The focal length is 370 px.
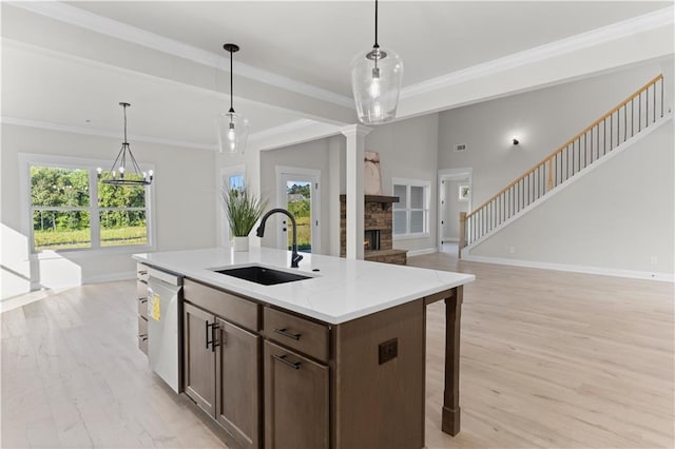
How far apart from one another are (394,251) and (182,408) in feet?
20.1

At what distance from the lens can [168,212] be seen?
7.20m

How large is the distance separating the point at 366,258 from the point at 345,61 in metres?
4.17

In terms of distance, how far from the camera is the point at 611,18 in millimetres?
2959

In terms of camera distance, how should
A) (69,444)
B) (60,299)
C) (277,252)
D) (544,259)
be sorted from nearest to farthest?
(69,444), (277,252), (60,299), (544,259)

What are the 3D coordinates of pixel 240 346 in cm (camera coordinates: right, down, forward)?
(-46, 59, 176)

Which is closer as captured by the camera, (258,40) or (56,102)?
(258,40)

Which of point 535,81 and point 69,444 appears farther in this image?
point 535,81

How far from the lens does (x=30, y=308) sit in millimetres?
4652

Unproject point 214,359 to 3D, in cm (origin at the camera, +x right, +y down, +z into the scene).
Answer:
(-66, 73, 196)

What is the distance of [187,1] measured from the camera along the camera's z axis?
2.67 m

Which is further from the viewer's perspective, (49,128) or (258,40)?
(49,128)

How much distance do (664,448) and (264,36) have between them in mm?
3865

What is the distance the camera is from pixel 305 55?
142 inches

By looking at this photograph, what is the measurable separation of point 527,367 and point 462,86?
2.96 meters

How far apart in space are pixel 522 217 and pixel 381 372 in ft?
24.4

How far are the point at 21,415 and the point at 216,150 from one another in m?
6.36

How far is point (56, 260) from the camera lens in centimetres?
589

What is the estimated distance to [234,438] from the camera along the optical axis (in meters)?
1.82

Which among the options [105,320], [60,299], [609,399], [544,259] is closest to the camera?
[609,399]

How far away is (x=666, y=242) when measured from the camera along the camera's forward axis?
20.1 feet

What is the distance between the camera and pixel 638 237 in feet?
21.0

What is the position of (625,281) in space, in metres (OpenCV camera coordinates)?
(4.78, 0.95, 6.07)
